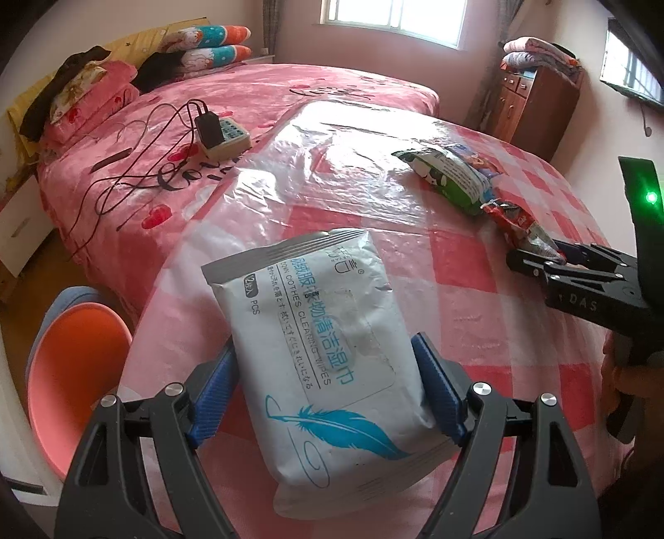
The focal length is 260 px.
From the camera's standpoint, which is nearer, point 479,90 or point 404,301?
point 404,301

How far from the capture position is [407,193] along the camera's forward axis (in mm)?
225

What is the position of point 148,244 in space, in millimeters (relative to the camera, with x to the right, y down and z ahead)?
(-243, -36, 281)

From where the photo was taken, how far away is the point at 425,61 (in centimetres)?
166.2

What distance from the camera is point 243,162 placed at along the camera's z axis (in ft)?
0.70

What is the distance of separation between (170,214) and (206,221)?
0.23m

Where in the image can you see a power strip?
(228, 137)

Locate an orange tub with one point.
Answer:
[71,357]

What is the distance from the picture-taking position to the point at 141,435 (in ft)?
0.18

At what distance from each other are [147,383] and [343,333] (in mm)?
97

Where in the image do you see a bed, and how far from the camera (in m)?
(332, 91), 0.765 m

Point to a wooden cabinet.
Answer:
[535,108]

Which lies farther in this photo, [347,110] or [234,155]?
[234,155]

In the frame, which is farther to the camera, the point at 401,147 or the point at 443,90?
the point at 443,90

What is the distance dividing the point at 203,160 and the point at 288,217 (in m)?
0.38

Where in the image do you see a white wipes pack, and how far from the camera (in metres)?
(307, 299), 0.111 metres

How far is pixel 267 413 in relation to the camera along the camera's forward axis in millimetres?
81

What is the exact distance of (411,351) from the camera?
9.6 centimetres

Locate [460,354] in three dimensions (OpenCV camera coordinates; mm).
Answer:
(79, 50, 131)

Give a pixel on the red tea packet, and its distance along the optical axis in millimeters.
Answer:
(515, 216), 194 millimeters

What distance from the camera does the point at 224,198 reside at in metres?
0.17

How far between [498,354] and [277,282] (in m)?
0.14

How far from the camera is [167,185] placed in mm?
371
